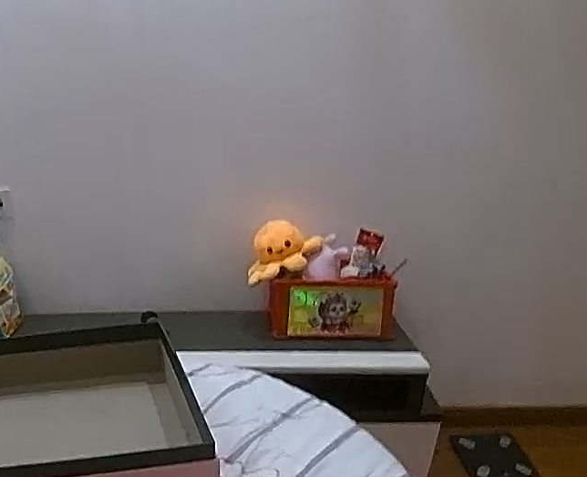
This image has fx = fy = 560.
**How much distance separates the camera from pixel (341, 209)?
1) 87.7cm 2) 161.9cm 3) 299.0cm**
2

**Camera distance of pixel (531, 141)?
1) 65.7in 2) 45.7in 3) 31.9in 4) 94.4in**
1

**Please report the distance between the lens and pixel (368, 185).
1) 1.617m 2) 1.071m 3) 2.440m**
1

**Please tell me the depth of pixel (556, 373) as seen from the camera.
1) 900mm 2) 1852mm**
2

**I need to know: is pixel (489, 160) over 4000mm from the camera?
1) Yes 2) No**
2

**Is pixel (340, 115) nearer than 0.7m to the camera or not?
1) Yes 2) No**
2

